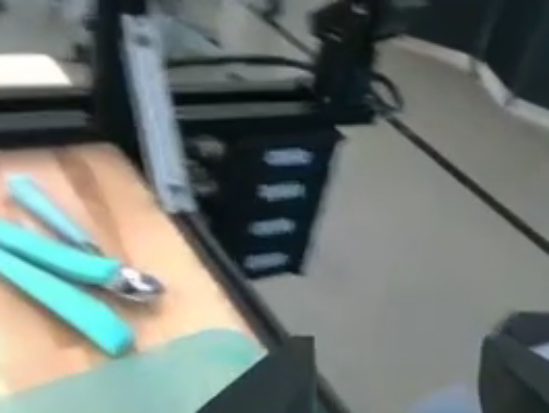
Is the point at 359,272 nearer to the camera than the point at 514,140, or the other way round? point at 359,272
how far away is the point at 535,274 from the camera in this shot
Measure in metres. 2.16
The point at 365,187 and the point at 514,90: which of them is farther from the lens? point at 514,90
